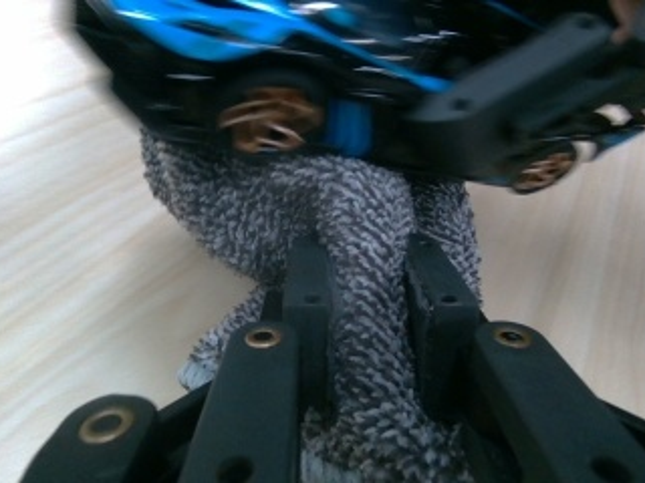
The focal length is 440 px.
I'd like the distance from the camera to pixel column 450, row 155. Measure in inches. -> Approximately 3.7 inches.
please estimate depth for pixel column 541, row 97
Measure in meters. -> It's roughly 0.087 meters from the lens.
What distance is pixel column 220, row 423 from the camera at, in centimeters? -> That's 5.2 centimeters.
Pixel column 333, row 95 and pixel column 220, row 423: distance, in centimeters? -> Around 6.0 centimeters.
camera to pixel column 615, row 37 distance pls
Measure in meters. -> I'd estimate 0.083 meters.
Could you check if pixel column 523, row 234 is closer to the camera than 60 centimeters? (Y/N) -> Y
